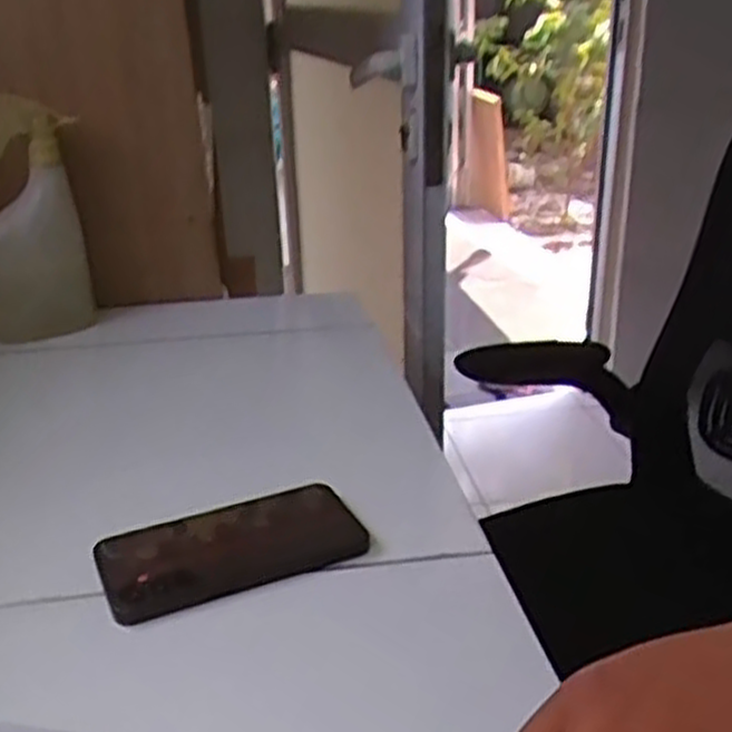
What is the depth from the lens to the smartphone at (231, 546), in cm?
55.3
